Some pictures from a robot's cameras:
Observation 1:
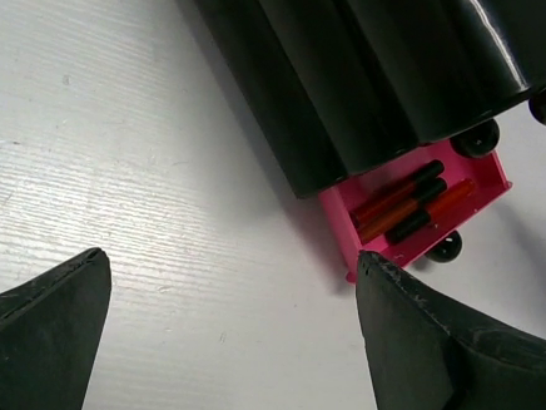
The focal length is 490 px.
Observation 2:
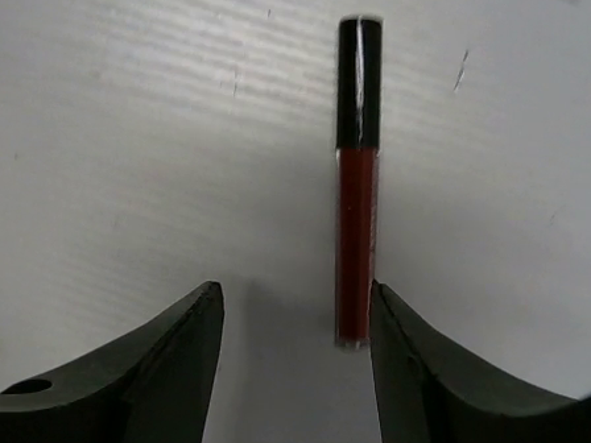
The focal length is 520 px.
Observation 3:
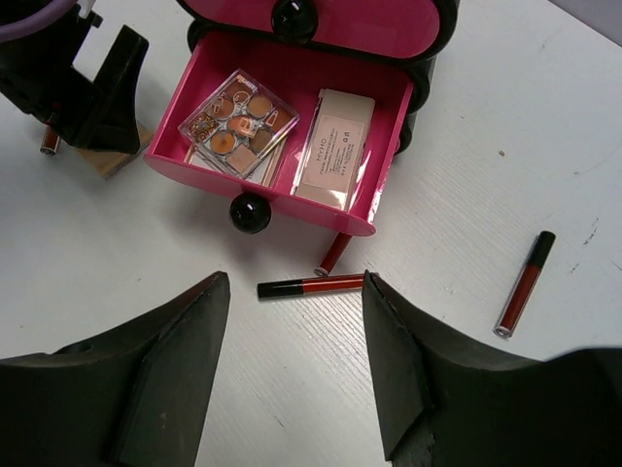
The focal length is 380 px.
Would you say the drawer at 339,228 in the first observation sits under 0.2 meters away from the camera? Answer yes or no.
No.
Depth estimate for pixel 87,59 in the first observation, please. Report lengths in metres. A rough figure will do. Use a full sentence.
Pixel 87,59 in the first observation is at a depth of 0.31 meters.
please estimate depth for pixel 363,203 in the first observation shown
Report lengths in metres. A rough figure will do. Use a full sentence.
The depth of pixel 363,203 in the first observation shown is 0.37 meters.
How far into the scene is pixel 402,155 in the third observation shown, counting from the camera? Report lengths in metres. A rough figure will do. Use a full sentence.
Looking through the camera, pixel 402,155 in the third observation shown is about 0.38 meters away.
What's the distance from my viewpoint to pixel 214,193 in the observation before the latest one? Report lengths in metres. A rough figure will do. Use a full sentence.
The distance from the camera to pixel 214,193 in the observation before the latest one is 0.17 meters.
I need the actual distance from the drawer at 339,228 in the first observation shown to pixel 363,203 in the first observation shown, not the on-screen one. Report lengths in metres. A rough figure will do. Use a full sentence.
distance from the drawer at 339,228 in the first observation shown to pixel 363,203 in the first observation shown is roughly 0.04 meters
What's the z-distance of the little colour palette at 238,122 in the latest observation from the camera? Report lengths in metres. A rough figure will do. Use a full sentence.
The little colour palette at 238,122 in the latest observation has a depth from the camera of 0.30 meters.
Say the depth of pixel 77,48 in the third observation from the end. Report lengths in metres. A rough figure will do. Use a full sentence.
From where the picture was taken, pixel 77,48 in the third observation from the end is about 0.31 meters away.
